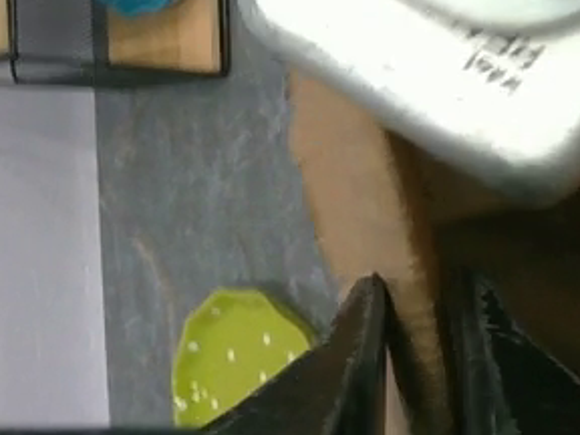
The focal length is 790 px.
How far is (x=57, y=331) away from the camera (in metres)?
0.794

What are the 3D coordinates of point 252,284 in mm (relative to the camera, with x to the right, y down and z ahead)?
(-26, 51, 616)

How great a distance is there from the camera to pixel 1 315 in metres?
0.764

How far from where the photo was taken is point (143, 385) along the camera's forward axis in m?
0.750

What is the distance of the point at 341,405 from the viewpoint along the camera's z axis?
8.8 cm

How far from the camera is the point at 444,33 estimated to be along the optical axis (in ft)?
0.236

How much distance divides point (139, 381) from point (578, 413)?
707 mm

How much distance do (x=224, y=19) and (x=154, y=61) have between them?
8.6 centimetres

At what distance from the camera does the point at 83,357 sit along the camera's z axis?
81.0 cm

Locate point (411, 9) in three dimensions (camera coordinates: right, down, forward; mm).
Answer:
(11, -20, 73)

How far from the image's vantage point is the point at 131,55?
69.5 centimetres

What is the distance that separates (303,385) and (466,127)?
0.128ft

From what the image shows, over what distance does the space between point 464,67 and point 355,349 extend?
0.157 feet

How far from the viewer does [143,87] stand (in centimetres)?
71.5

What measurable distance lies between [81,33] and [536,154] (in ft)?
2.467

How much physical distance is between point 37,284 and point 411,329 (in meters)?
0.699

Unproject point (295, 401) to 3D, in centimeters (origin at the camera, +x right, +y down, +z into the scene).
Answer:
(0.1, 2.0, 8.9)

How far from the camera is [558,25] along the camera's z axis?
2.64 inches
